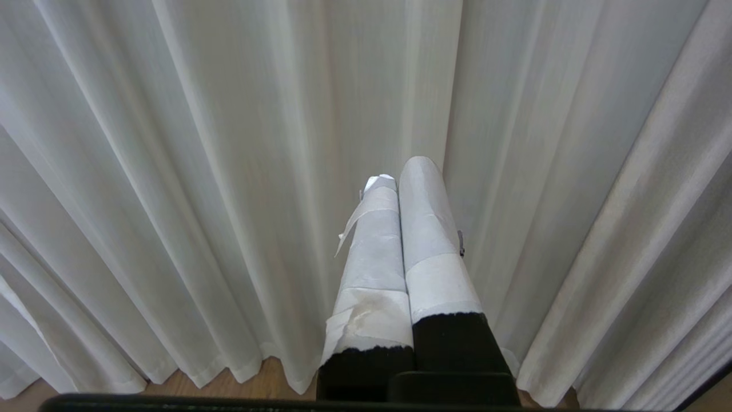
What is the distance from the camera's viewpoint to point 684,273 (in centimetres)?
74.0

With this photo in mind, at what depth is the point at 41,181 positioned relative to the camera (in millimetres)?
728

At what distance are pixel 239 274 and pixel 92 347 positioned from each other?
1.716 ft

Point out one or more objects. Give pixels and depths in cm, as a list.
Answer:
- curtains [172,171]: 72.1 cm

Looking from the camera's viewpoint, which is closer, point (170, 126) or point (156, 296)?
point (170, 126)

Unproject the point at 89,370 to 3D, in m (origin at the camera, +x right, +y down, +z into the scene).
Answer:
(-0.811, 0.471, 1.058)

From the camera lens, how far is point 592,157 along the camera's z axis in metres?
0.66

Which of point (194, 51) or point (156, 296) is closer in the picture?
point (194, 51)

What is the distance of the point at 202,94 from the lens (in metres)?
0.58

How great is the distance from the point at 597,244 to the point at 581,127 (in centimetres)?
25.4

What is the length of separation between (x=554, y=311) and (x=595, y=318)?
0.09 meters

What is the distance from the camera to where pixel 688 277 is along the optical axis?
2.405 feet

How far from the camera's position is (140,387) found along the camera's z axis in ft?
3.90

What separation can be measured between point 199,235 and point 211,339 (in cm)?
40.5

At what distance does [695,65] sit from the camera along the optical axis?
520mm

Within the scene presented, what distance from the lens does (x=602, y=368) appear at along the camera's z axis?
3.267 feet

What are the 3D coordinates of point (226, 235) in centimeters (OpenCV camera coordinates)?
(-32.6, 6.2, 84.3)
